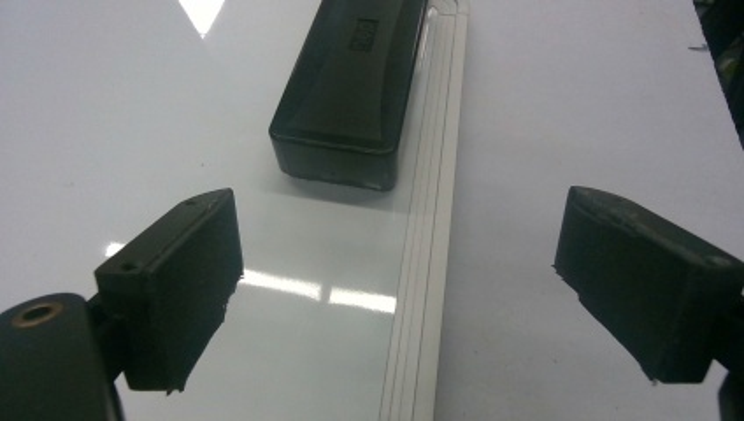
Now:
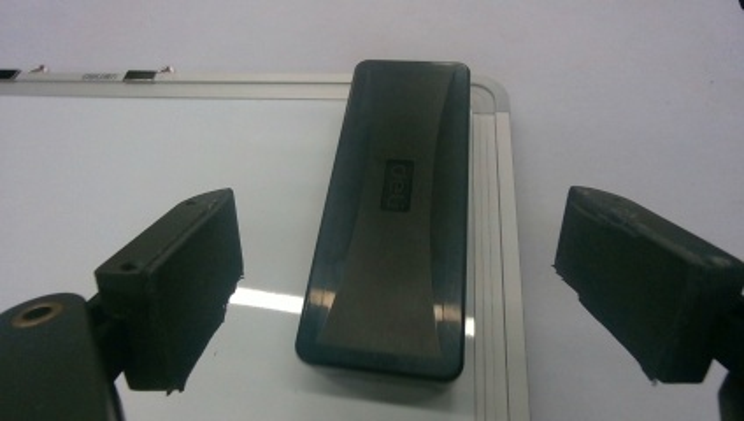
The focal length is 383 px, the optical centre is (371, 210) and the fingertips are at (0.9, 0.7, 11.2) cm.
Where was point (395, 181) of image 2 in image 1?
[362, 32]
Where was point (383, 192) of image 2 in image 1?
[352, 38]
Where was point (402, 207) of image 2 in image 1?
[365, 49]
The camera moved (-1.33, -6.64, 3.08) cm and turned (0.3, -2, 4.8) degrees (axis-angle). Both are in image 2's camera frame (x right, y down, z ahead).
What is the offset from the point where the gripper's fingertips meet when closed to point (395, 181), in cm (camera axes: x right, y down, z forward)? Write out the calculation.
In image 1: (362, 32)
Lens distortion: small
Without the rotation = (362, 32) rotated by (-0.3, 2, -4.8) degrees = (361, 35)
Parallax in y = 35 - 181 = -146 px
Pixels from centre = 35 - 210 = -175 px
Depth = (focal length × move down - pixels from centre × move ahead) / parallax = (383 × (-6.64) - (-175) × 3.08) / (-146) = (-2543.12 - (-539)) / (-146) = -2004.12 / (-146) = 13.7 cm
Right of the camera = (x - centre x) × depth / focal length = (395 - 371) × 13.7 / 383 = 0.9 cm
Down from the camera = (y - centre y) × depth / focal length = (181 - 210) × 13.7 / 383 = -1.0 cm
From the fingertips = (right, down, depth) - fingertips = (0.9, -1.0, 13.7) - (0.9, 0.7, 11.2) = (0.0, -1.7, 2.5) cm
Between the fingers? no
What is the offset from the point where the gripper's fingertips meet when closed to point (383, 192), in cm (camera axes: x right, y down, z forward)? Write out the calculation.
In image 1: (352, 38)
Lens distortion: small
Without the rotation = (352, 38) rotated by (-0.3, 2, -4.8) degrees = (351, 42)
Parallax in y = 42 - 192 = -150 px
Pixels from centre = 42 - 210 = -168 px
Depth = (focal length × move down - pixels from centre × move ahead) / parallax = (383 × (-6.64) - (-168) × 3.08) / (-150) = (-2543.12 - (-517.44)) / (-150) = -2025.68 / (-150) = 13.5 cm
Right of the camera = (x - centre x) × depth / focal length = (383 - 371) × 13.5 / 383 = 0.4 cm
Down from the camera = (y - centre y) × depth / focal length = (192 - 210) × 13.5 / 383 = -0.6 cm
From the fingertips = (right, down, depth) - fingertips = (0.4, -0.6, 13.5) - (0.9, 0.7, 11.2) = (-0.5, -1.3, 2.3) cm
Between the fingers? no
